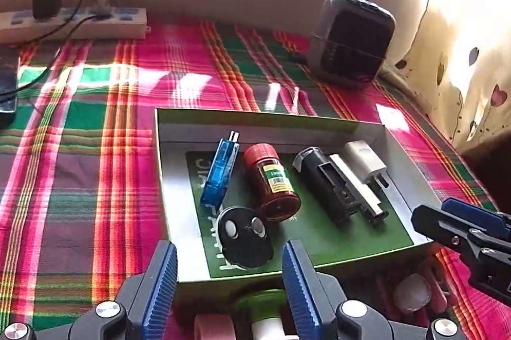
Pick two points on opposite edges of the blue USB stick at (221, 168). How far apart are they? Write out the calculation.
True span ≈ 5.9 cm
Edge pixels: (208, 207), (234, 131)
Span in the image = √((234 - 208)² + (207 - 131)²) = 80 px
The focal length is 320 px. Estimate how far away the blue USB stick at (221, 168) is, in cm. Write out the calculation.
Depth = focal length · true span / span in the image = 320 · 5.9 / 80 = 23.6 cm
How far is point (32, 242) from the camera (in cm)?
17.3
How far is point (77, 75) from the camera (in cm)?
31.4
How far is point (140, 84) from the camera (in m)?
0.32
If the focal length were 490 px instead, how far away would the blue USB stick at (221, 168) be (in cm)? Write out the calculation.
Depth = focal length · true span / span in the image = 490 · 5.9 / 80 = 36.1 cm
